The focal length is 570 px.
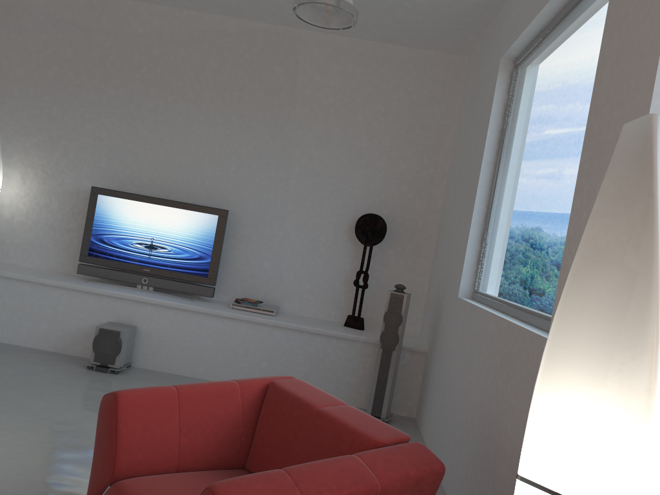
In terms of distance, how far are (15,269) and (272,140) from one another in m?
2.79

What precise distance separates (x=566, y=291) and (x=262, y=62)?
204 inches

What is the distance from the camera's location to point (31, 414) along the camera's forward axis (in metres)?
3.71

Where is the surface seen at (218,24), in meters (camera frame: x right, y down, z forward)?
(-1.13, -2.26, 5.79)

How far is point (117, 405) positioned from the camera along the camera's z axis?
2.32 meters

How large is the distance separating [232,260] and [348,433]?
3748 millimetres

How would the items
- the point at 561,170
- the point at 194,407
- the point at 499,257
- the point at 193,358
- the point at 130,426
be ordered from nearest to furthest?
1. the point at 130,426
2. the point at 194,407
3. the point at 561,170
4. the point at 499,257
5. the point at 193,358

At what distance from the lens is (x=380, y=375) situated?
4.85 metres

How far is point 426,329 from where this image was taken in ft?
17.7

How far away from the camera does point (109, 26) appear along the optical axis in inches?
229

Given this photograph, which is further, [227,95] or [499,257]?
[227,95]

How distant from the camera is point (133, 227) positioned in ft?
18.3

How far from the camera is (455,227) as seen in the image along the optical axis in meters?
4.84

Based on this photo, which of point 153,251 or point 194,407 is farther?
point 153,251

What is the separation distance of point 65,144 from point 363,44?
10.5 feet

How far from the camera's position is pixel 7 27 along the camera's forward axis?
5844mm

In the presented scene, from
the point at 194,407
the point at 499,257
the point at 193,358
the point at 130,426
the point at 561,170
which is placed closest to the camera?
the point at 130,426

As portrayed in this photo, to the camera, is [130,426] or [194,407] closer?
[130,426]

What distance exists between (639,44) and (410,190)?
4174 mm

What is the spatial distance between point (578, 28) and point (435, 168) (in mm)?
2727

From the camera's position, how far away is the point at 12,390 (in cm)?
407

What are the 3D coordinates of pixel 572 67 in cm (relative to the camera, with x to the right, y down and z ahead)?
(129, -96, 304)

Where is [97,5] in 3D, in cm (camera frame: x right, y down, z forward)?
(-237, -246, 582)
